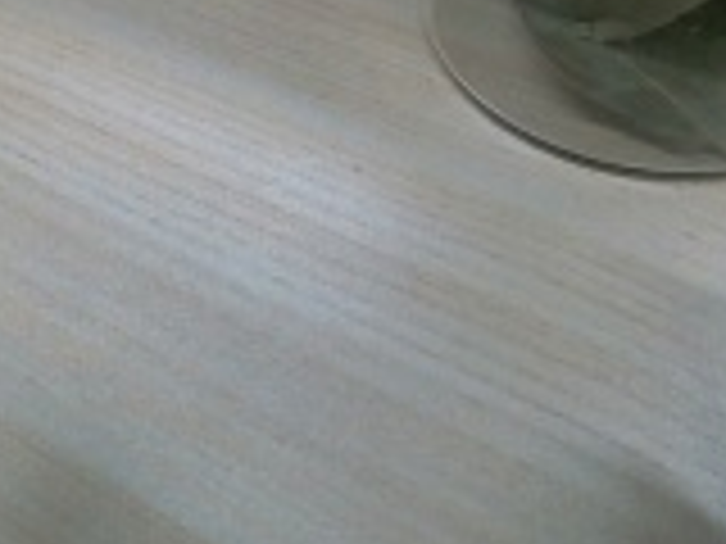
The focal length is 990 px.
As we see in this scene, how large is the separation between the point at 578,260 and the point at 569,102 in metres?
0.021

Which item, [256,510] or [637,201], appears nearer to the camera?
[256,510]

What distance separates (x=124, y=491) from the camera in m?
0.113

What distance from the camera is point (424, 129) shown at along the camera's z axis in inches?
5.50

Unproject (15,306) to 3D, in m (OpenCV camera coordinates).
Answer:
(-0.045, 0.005, 0.125)

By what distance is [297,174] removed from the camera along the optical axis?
0.136 metres

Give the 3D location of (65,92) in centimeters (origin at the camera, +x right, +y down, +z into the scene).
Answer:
(-4.5, -2.7, 14.3)

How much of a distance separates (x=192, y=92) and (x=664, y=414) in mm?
76

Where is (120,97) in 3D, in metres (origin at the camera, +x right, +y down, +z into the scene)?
(-0.036, -0.026, 0.142)

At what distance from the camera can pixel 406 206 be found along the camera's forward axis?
0.133 metres

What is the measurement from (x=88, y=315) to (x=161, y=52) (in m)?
0.046

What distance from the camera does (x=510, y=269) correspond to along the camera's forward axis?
5.08 inches

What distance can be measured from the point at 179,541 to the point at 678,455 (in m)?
0.056

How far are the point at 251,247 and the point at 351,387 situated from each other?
23mm

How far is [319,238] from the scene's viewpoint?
131mm

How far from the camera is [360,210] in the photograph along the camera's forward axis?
133 millimetres

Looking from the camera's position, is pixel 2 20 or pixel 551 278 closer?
pixel 551 278

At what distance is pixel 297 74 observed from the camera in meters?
0.145

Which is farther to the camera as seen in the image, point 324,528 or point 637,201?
point 637,201

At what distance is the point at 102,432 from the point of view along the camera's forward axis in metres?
0.116
